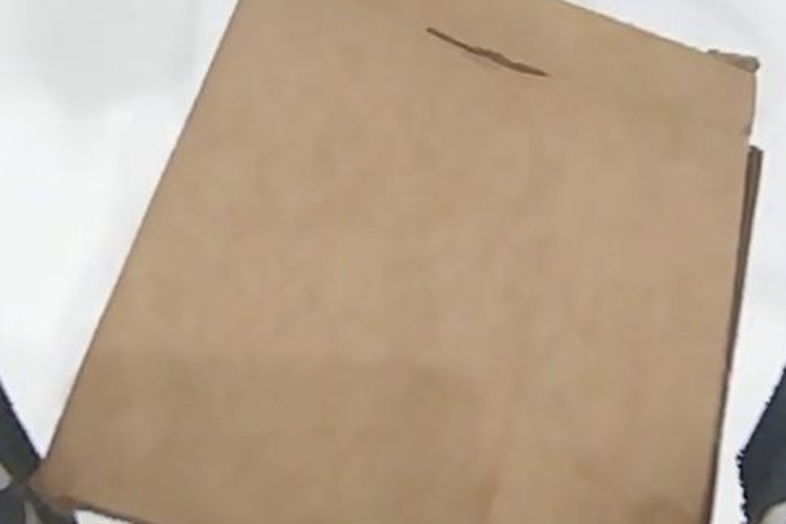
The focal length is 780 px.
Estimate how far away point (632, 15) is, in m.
0.228
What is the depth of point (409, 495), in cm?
9.0
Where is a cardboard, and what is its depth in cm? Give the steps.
Pixel: (417, 324)
Endpoints: (155, 197), (727, 362)
Size in the image = √((727 − 155)² + (362 − 197)²) = 595 px
Real size ≈ 8.0 cm
Distance from the camera = focal length × real size ÷ size in the image = 780 × 8.0 ÷ 595 = 10.5 cm
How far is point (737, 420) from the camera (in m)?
0.192
